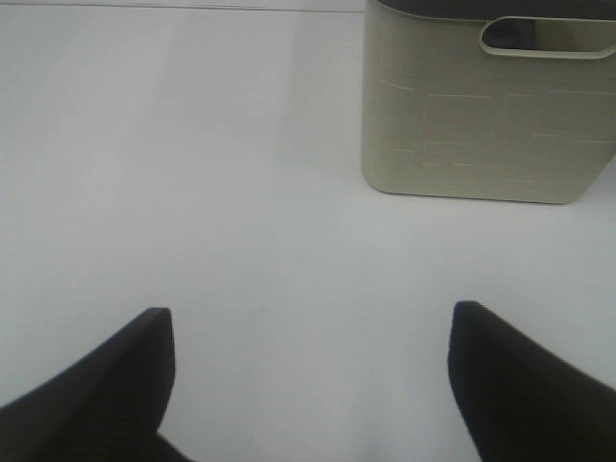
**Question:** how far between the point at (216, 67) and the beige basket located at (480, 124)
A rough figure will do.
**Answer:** 36 centimetres.

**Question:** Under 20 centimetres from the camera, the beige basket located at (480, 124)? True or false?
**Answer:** False.

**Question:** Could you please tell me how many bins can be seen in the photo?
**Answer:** There is one bin.

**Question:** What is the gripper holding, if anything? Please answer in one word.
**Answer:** Nothing

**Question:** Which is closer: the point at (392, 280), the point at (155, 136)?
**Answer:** The point at (392, 280).

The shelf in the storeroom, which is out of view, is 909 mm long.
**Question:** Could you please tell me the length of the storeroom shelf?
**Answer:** 909 mm

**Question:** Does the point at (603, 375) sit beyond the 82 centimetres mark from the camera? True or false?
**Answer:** False.

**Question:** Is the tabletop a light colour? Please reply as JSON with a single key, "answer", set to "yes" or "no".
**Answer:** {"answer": "yes"}

